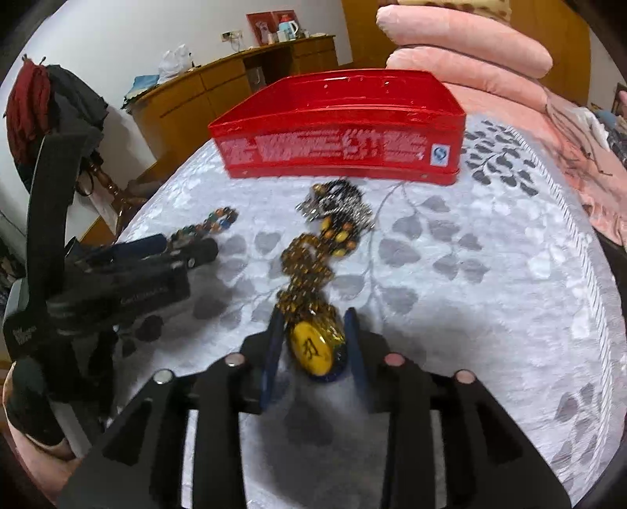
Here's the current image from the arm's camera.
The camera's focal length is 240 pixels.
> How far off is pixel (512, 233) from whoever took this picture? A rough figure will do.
Approximately 0.14 metres
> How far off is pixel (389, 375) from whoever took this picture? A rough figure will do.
Approximately 0.07 metres
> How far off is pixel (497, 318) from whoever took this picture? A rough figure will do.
Approximately 0.11 metres
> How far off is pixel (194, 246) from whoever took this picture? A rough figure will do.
Approximately 0.16 metres
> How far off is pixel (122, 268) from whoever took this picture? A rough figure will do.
Approximately 0.10 metres
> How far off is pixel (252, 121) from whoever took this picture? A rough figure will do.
Approximately 0.19 metres
